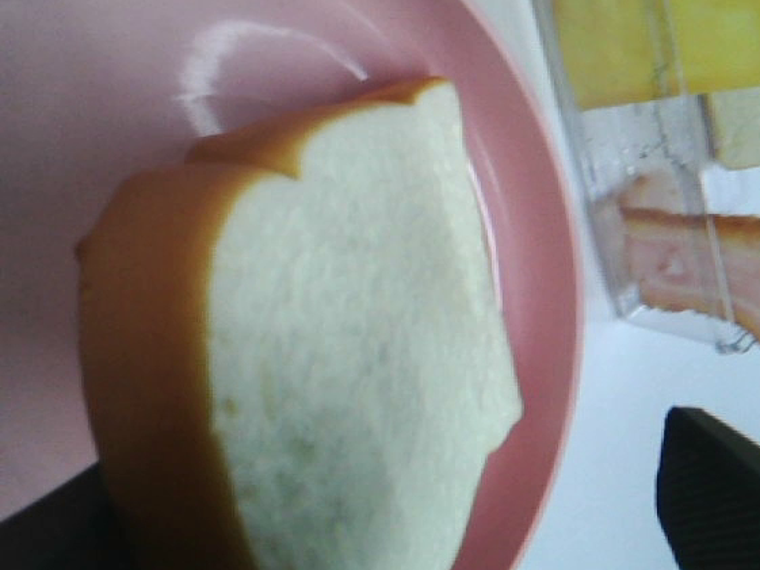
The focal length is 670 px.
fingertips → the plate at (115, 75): 10.7cm
